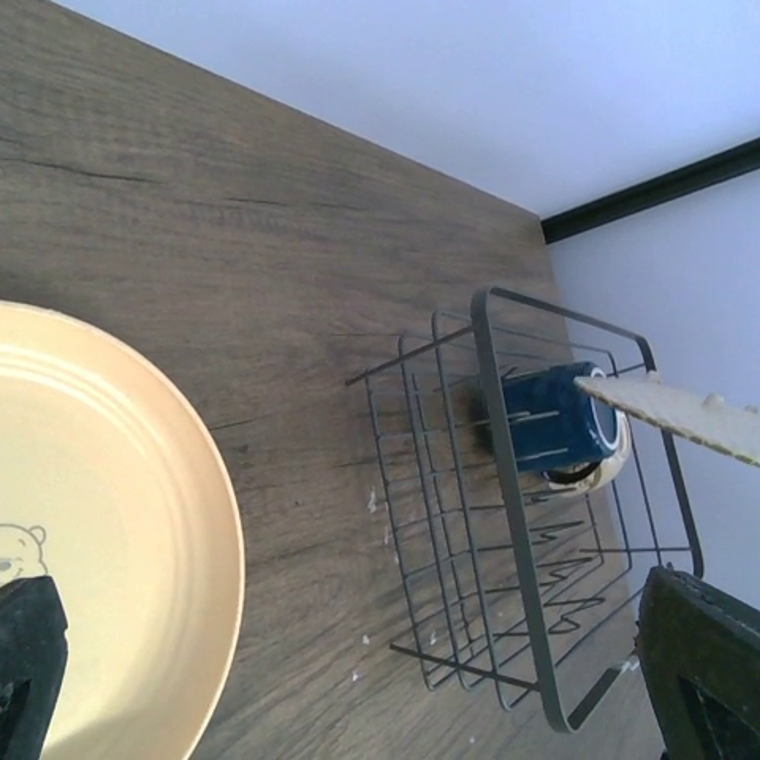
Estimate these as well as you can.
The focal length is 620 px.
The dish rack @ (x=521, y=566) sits 25.4 cm from the gripper's fingertips.
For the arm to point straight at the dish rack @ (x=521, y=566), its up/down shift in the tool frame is 15.1 cm down.
